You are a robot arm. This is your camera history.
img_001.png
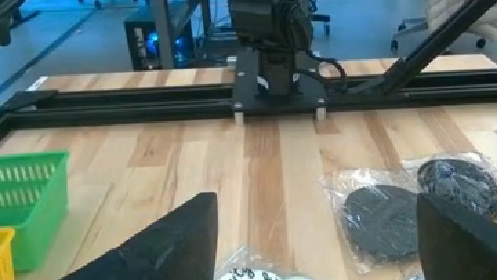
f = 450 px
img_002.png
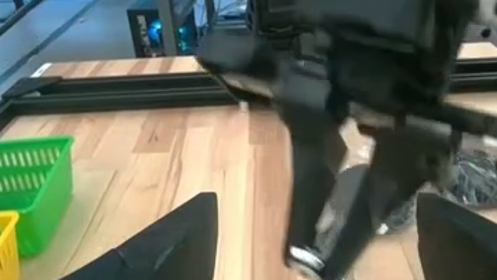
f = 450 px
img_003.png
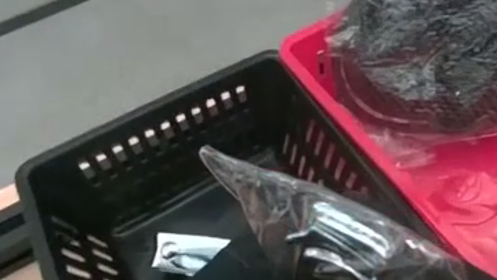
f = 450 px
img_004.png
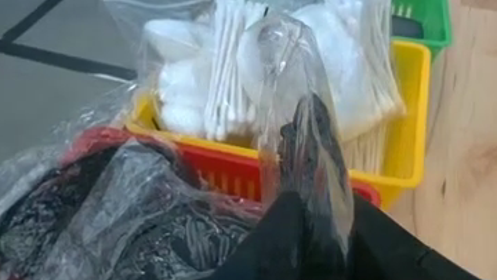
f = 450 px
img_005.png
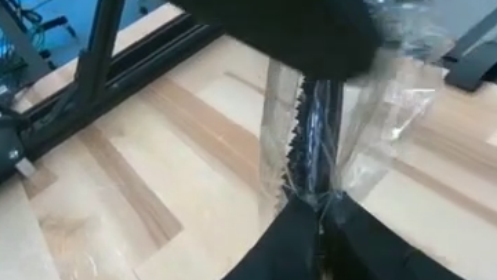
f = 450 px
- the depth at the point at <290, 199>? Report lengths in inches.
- 4.1 in
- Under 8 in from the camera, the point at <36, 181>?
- no
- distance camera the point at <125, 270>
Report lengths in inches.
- 12.2 in
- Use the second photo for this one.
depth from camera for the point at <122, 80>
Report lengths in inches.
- 25.7 in
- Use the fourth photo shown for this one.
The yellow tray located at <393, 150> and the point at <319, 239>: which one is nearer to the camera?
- the point at <319, 239>
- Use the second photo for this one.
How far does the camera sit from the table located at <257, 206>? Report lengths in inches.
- 16.5 in
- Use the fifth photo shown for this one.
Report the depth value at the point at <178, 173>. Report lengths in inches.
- 14.5 in
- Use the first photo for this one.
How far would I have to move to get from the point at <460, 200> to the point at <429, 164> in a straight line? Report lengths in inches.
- 2.4 in
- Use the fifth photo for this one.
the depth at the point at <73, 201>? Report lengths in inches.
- 15.4 in
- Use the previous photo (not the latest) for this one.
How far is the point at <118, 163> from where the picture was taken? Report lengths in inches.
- 7.8 in
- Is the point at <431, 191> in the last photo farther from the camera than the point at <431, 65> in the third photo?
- yes
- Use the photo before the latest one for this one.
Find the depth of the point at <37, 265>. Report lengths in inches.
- 7.2 in
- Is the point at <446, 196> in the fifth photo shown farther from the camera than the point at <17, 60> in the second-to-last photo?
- no
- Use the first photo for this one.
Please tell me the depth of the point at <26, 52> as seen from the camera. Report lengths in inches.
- 137.6 in
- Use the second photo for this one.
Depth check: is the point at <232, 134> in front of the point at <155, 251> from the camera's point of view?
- no
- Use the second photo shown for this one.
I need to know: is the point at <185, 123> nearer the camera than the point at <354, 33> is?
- no
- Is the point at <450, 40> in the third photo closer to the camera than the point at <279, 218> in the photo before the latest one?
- no
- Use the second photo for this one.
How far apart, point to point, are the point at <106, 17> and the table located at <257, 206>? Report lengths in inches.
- 150.8 in
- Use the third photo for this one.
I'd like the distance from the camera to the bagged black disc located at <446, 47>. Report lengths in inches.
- 7.0 in
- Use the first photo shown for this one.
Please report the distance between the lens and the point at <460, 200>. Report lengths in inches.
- 15.6 in
